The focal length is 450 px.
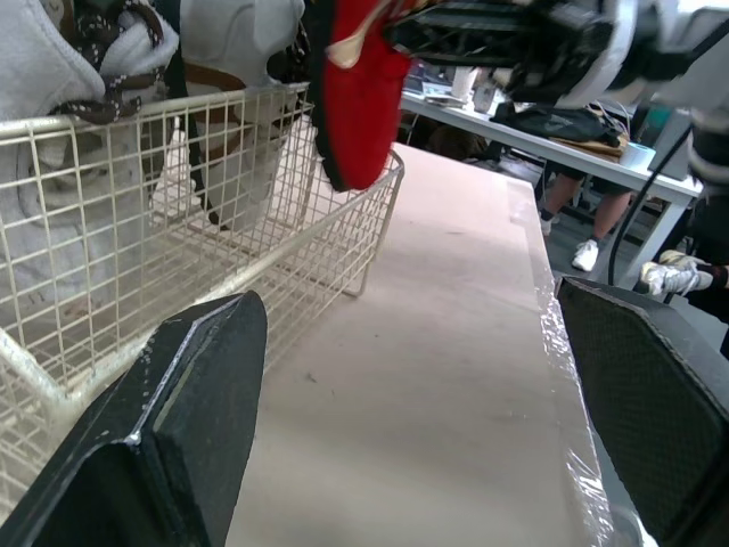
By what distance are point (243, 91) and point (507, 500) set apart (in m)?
0.240

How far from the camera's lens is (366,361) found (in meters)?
0.288

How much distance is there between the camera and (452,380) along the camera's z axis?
11.48 inches

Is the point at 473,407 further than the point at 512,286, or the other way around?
the point at 512,286

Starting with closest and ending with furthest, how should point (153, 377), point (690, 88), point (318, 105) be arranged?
point (153, 377), point (318, 105), point (690, 88)

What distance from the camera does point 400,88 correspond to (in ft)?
0.697

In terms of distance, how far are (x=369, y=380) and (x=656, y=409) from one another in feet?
0.706

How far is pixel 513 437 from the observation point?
0.260 meters

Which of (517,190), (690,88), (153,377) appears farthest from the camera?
(517,190)

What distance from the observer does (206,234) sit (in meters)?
0.358

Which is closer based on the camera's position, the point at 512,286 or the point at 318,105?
the point at 318,105

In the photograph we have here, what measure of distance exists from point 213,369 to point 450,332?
0.931ft

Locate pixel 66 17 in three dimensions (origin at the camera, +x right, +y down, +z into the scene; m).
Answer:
(-0.087, -0.073, 0.130)

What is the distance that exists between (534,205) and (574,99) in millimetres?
440

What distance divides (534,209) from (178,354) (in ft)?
2.062

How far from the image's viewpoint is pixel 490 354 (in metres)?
0.324

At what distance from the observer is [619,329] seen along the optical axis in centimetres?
7.7

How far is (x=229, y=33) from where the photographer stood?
0.710 feet

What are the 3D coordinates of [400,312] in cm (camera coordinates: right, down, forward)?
(2.4, 3.1, 34.3)

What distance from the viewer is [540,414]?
282 mm

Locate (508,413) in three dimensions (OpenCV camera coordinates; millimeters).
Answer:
(85, 86, 276)

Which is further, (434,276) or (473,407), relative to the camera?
(434,276)

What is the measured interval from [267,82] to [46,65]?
122 millimetres
